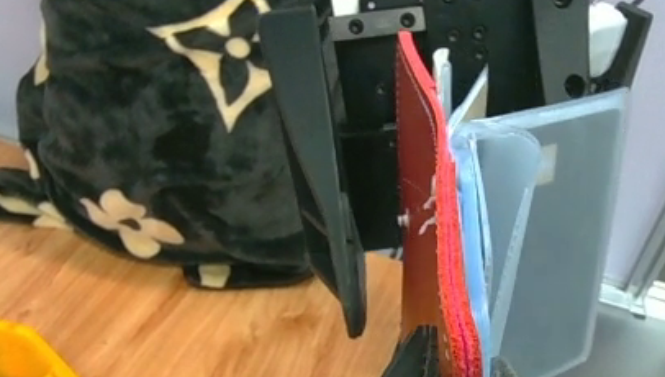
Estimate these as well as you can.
[request] depth from camera for the spot at (289, 64)
[reply] It's 26.1 centimeters away.
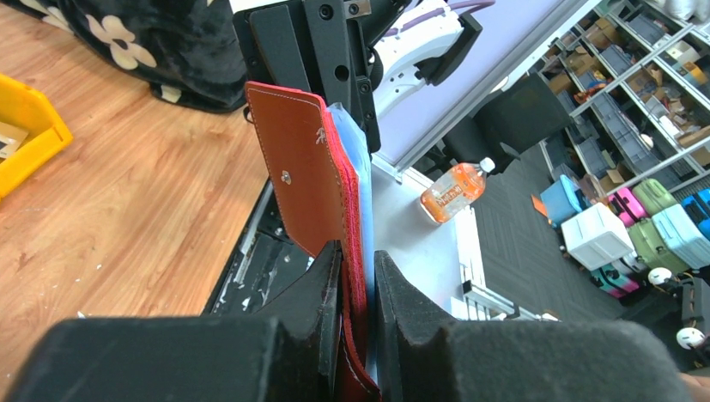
[request] depth from camera for the spot at (270, 277)
[reply] It's 59.0 centimeters away.
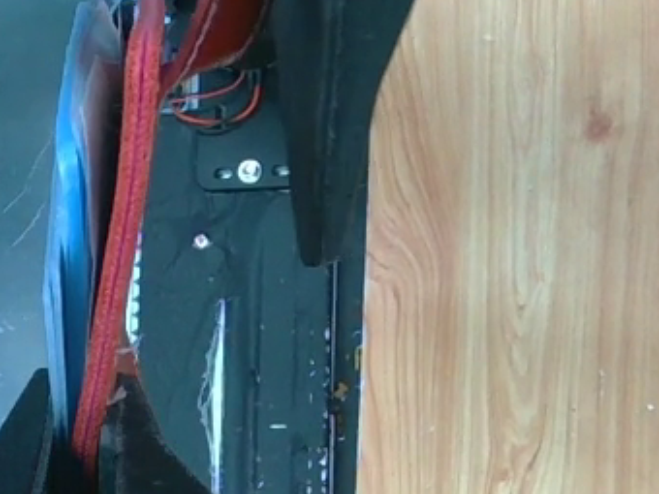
[request] depth from camera for the spot at (380, 413)
[reply] It's 47.1 centimeters away.
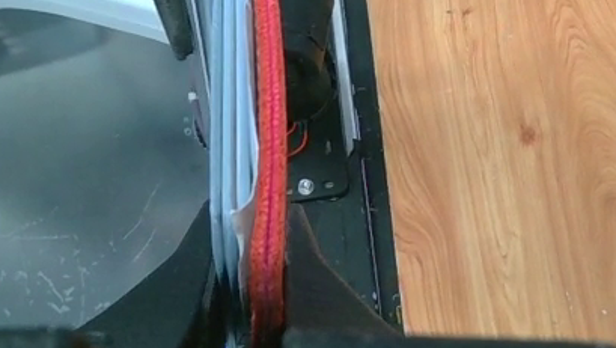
[request] depth from camera for the spot at (410, 146)
[reply] It's 54.2 centimeters away.
